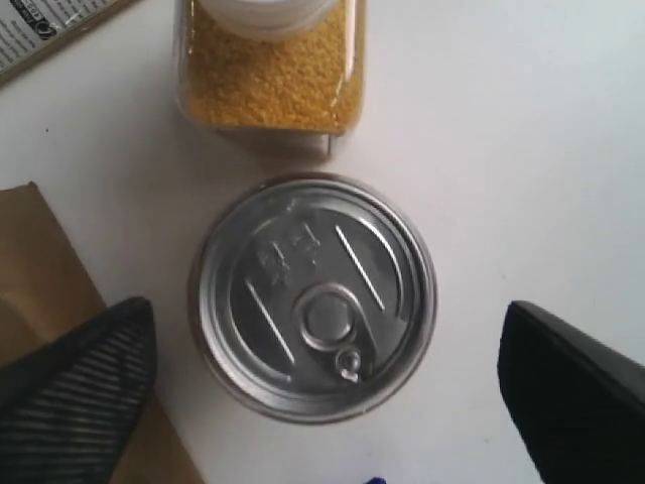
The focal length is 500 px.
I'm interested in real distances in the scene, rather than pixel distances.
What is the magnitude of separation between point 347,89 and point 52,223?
7.51 inches

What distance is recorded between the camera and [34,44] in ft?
0.813

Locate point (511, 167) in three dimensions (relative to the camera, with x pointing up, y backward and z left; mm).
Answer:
(29, -267, -101)

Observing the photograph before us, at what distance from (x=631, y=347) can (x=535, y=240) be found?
0.079 metres

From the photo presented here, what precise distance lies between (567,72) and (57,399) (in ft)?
0.897

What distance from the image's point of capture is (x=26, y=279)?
21.3 cm

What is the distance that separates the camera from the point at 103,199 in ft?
0.870

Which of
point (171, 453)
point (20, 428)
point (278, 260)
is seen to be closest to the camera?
point (20, 428)

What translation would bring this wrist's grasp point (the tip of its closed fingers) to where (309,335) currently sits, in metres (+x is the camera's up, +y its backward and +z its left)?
(0.000, -0.029, 0.005)

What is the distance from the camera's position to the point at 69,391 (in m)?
0.085

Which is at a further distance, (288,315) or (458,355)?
(458,355)

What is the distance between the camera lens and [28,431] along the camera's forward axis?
7.3 centimetres

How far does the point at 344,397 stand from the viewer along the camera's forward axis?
149 mm

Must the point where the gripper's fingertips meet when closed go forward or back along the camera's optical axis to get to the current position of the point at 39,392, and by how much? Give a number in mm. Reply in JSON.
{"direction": "back", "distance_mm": 44}

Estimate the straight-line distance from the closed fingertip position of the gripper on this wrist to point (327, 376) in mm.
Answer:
33

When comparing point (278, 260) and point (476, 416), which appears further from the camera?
point (476, 416)

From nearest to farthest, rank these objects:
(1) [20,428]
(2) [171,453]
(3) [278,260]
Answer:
(1) [20,428], (3) [278,260], (2) [171,453]

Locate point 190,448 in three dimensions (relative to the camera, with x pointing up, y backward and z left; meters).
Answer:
(-0.123, -0.274, 0.071)

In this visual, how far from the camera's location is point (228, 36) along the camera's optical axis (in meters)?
0.136

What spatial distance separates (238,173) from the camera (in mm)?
265

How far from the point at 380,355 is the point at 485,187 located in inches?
5.83

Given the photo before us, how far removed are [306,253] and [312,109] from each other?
4.2 cm

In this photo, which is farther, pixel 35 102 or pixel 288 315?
pixel 35 102

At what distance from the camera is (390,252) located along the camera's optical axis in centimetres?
14.8

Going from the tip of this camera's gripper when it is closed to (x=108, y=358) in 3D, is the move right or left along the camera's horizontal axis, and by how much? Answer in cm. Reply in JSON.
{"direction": "left", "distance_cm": 4.3}

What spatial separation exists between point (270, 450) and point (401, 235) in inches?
7.19

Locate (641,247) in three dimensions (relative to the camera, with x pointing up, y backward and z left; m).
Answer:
(-0.014, -0.270, -0.172)
